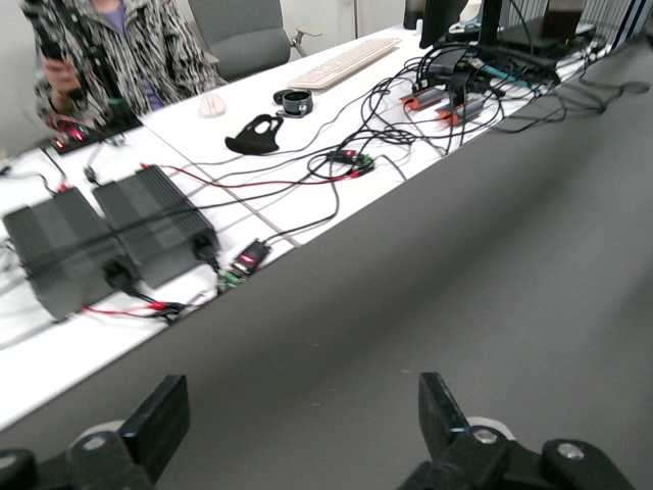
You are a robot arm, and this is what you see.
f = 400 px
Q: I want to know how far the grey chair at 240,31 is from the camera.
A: Maybe 189 cm.
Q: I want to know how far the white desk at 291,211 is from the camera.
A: Maybe 67 cm.
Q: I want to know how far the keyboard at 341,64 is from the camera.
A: Maybe 113 cm.
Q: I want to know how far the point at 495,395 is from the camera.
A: Maybe 41 cm.
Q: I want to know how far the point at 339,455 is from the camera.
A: Maybe 38 cm.
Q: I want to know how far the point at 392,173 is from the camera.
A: Maybe 74 cm.
